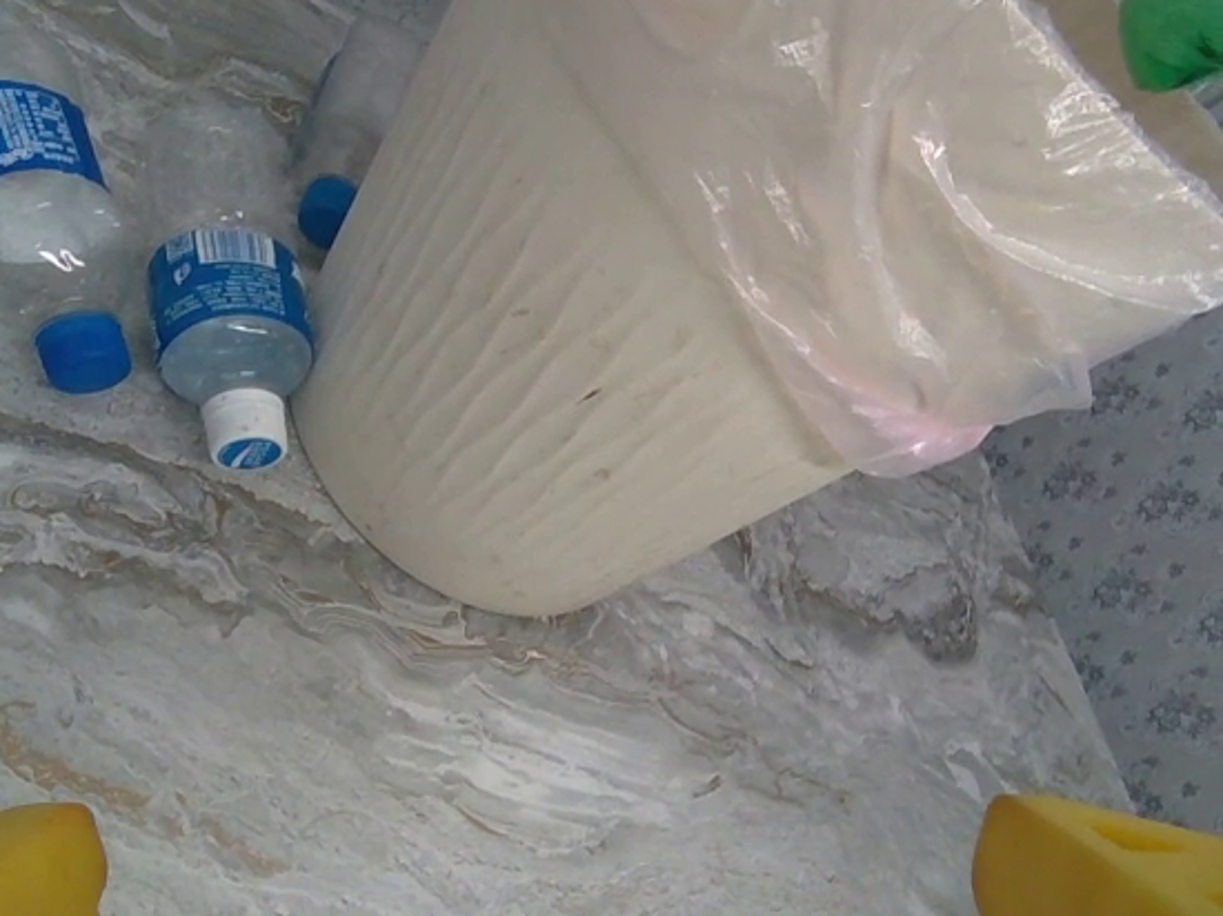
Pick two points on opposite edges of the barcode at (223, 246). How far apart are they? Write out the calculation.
Actual size ≈ 3.0 cm
Endpoints: (195, 244), (273, 250)
Apparent size = √((273 − 195)² + (250 − 244)²) = 78 px
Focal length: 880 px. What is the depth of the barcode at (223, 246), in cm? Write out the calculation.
Distance = focal length × actual size / apparent size = 880 × 3.0 / 78 = 33.8 cm
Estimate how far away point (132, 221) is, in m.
0.402
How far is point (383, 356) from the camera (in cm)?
32.0
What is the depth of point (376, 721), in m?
0.355
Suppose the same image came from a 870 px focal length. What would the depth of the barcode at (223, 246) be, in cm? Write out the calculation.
Distance = focal length × actual size / apparent size = 870 × 3.0 / 78 = 33.5 cm
